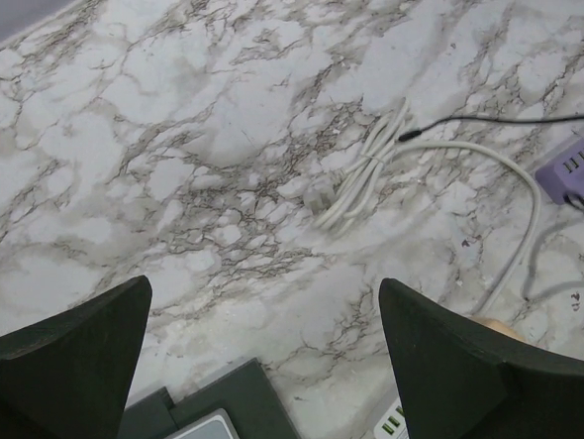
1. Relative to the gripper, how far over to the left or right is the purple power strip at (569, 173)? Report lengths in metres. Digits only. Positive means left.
-0.324
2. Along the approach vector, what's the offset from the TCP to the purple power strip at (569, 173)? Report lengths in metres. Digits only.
0.243
